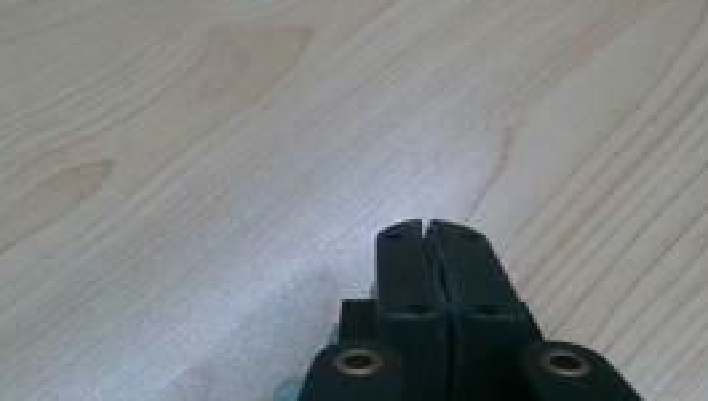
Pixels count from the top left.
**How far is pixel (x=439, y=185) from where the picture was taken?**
About 14.7 centimetres.

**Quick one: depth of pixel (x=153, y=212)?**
13.8 centimetres, roughly.

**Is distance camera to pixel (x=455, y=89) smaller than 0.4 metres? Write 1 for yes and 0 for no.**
1

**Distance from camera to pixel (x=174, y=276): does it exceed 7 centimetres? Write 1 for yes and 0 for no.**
1

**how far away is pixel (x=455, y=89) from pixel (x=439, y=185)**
3.3 centimetres or so.

